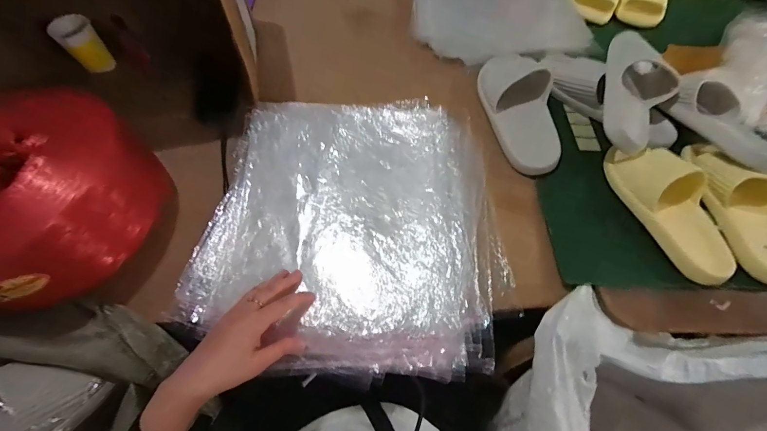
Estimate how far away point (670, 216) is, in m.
0.463
